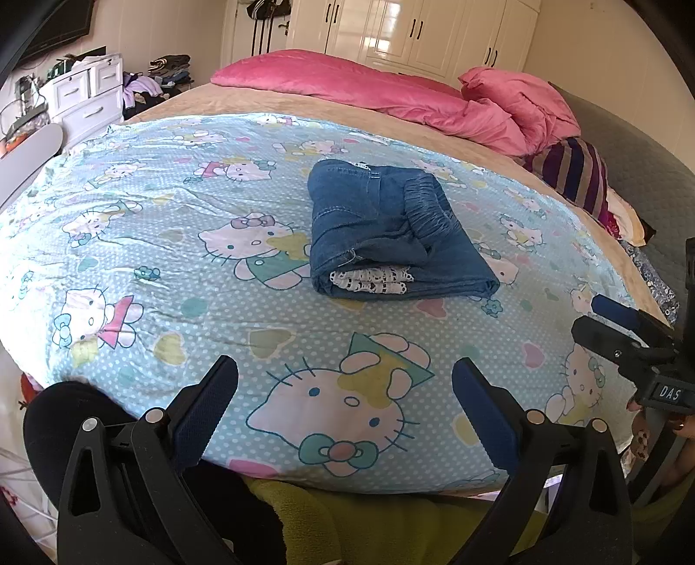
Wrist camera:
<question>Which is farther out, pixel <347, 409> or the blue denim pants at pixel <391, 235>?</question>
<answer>the blue denim pants at pixel <391, 235></answer>
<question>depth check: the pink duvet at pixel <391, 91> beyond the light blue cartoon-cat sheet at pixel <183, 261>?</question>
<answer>yep</answer>
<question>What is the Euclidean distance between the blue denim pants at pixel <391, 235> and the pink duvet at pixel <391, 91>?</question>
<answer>838mm</answer>
